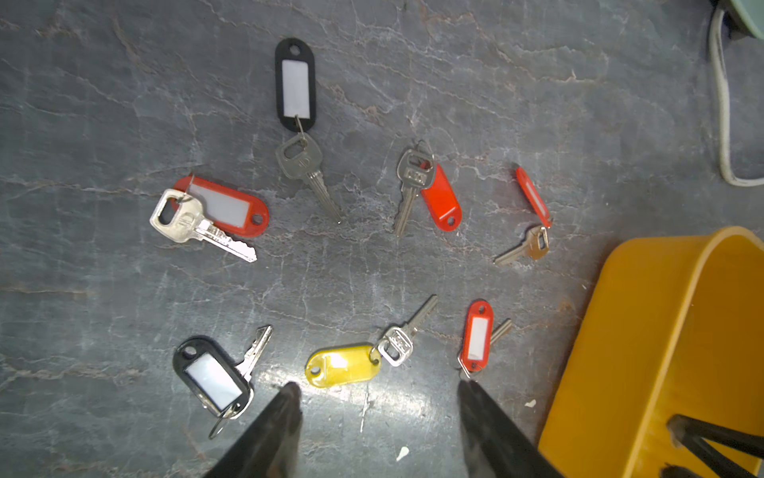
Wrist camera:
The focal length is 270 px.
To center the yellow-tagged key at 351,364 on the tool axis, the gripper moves 1.8 centimeters to the left and 5.7 centimeters down.
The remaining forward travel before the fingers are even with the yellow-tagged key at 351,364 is 5.9 centimeters.
